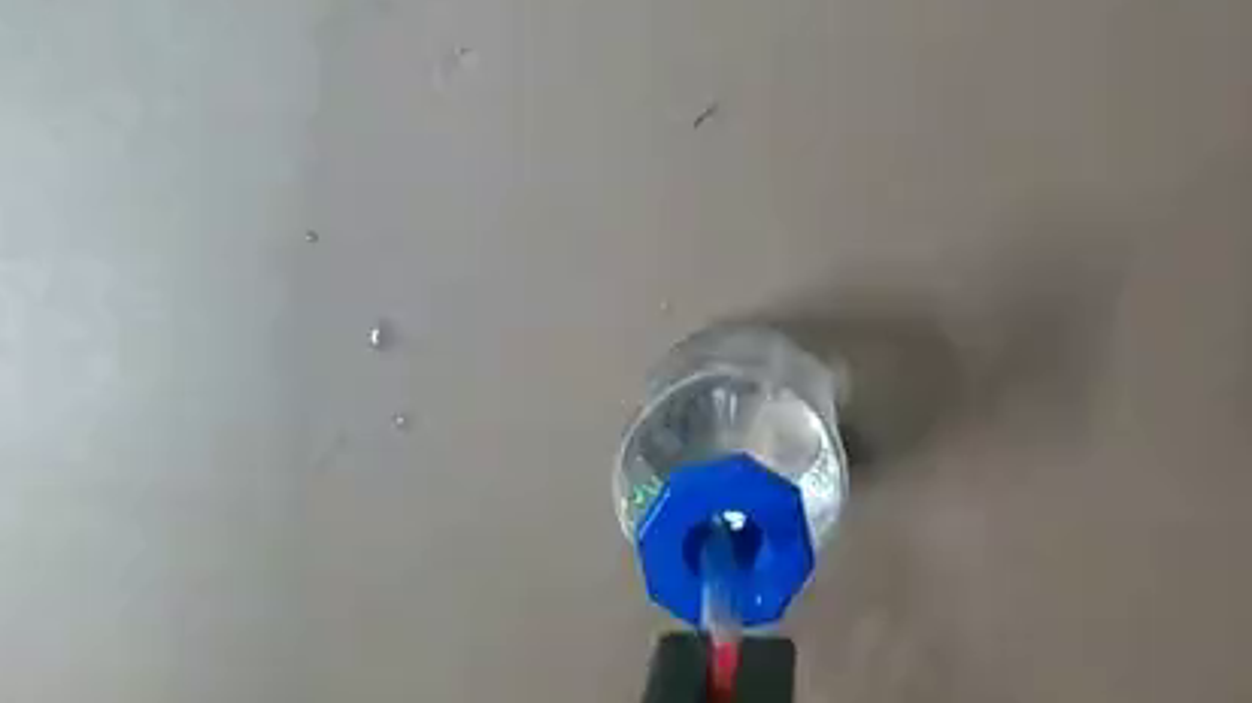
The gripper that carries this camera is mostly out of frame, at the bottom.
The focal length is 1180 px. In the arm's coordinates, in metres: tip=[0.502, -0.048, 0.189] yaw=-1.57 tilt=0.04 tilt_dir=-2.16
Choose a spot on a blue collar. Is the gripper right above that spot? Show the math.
Blue collar: at (726, 540)
Where the gripper would land: (739, 500)
Error right in the image ≈ -0.003 m
Error up in the image ≈ -0.009 m
Image right, in the arm's axes = (cos(yaw), sin(yaw)) = (cos(-1.57), sin(-1.57)) = (0.001, -1.000)
Image up, in the arm's axes = (-sin(yaw), cos(yaw)) = (1.000, 0.001)
Move = error right · image right + error up · image up = -0.003 · (0.001, -1.000) + (-0.009) · (1.000, 0.001) = (-0.009, 0.003) m
Goal = tip + move = (0.502, -0.048) + (-0.009, 0.003) = (0.493, -0.045) m
Length of the move = √((-0.009)² + 0.003²) = 0.009 m
Lined up (within 0.02 m)? 0.009 < 0.02, so yes
